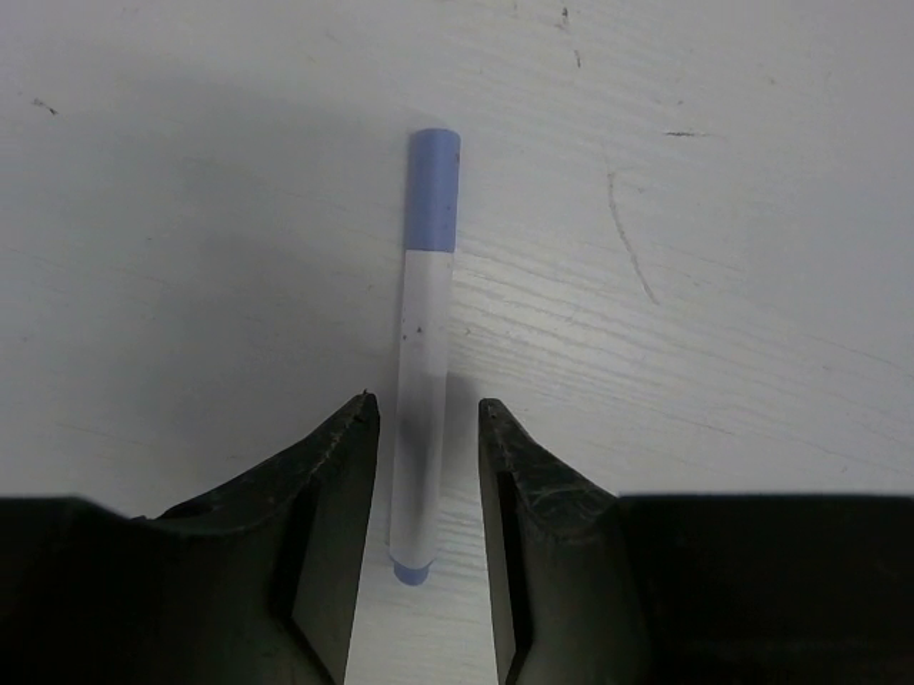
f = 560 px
Tell me the distance between the camera and the pen at (426,357). Give it in cm. Just the number. Answer: 15.0
